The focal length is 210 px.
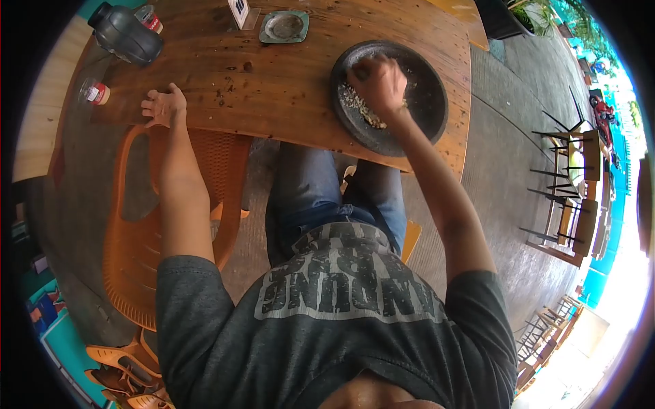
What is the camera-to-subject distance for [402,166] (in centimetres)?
43.1

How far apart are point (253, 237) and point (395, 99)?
0.898m

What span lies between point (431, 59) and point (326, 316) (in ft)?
1.922

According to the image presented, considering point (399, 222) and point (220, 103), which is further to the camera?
point (399, 222)

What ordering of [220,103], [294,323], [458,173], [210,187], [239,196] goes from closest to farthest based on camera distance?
1. [294,323]
2. [220,103]
3. [458,173]
4. [239,196]
5. [210,187]

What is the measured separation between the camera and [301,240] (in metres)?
0.414

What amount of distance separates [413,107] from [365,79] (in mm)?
141

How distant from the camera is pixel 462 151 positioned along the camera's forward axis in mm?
447

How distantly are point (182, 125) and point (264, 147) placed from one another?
0.645m

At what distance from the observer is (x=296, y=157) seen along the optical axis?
50.7 centimetres

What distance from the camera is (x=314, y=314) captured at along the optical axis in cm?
18.2

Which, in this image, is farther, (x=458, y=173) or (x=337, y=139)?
(x=458, y=173)

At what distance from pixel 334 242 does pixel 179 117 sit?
373mm

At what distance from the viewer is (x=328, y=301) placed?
0.199 m

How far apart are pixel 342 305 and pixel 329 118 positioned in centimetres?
34.1

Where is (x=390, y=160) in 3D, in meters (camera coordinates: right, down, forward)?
(0.124, -0.096, 0.427)

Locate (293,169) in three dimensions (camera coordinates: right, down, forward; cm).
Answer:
(-9.1, -8.6, 49.1)

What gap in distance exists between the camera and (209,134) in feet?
2.041

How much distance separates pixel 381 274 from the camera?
8.96 inches

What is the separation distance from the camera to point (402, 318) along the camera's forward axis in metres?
0.176

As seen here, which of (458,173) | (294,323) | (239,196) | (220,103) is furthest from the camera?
(239,196)

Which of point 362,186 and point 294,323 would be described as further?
point 362,186

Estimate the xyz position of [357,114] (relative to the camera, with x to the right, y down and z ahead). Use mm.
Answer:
(47, -171, 369)
